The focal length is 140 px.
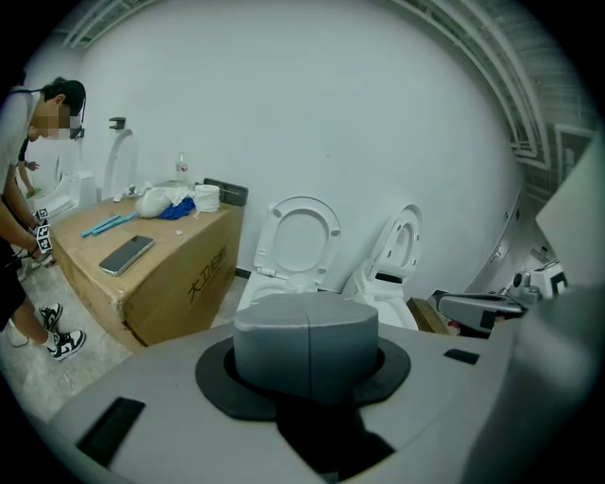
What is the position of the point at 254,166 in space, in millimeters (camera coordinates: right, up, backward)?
(-270, 438, -739)

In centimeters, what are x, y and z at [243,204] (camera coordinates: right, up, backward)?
(-31.5, 20.8, -72.3)

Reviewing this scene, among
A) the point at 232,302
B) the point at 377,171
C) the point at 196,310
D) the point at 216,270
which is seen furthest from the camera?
the point at 232,302

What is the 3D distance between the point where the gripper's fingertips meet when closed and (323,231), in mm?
545

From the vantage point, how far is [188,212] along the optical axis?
0.481 metres

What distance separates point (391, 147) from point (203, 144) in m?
1.140

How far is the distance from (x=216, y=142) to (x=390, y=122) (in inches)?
41.02

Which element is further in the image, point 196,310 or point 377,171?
point 377,171

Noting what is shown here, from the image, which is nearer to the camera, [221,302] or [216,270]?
[216,270]

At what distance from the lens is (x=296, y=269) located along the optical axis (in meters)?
0.687

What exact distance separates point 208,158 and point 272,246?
676 millimetres

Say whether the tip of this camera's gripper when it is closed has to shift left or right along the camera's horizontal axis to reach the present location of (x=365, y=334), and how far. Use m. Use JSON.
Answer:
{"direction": "right", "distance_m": 0.020}

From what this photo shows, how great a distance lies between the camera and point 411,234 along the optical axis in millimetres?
861

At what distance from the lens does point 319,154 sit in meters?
0.728

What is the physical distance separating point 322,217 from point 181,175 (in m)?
0.847

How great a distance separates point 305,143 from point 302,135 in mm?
48

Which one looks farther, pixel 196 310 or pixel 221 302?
pixel 221 302

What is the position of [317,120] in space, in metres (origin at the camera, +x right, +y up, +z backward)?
(0.084, 0.675, -0.639)

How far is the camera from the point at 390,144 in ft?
2.260

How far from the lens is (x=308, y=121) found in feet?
2.104

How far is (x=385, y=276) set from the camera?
88.8cm

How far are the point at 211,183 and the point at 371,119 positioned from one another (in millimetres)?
988

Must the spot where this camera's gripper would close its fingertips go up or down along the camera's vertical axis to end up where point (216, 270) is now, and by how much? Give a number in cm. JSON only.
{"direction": "down", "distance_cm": 8.8}

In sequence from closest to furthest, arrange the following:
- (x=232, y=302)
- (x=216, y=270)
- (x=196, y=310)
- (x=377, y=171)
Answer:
1. (x=196, y=310)
2. (x=216, y=270)
3. (x=377, y=171)
4. (x=232, y=302)

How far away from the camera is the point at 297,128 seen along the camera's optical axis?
657 millimetres

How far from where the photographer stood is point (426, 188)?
0.801 m

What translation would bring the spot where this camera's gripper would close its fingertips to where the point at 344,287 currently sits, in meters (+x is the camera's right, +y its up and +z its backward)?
(0.363, -0.338, -1.073)
